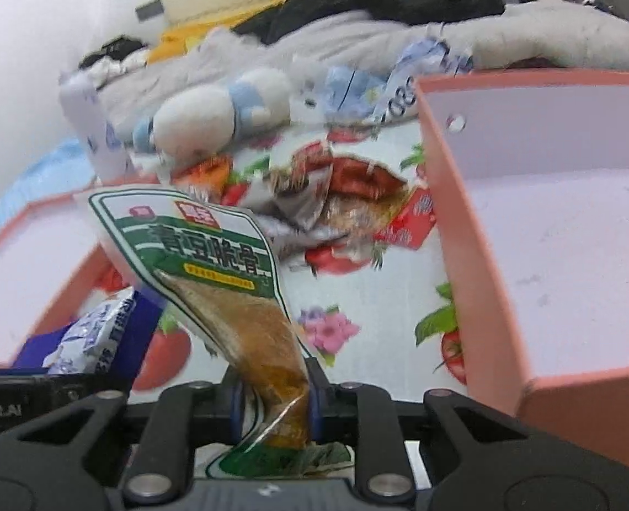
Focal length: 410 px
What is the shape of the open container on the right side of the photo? Rectangular
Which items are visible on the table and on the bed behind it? Snack packets, pink-edged boxes, plush toy, bedding
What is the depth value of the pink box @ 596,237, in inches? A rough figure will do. 12 inches
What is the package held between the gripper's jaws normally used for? Holding snack food
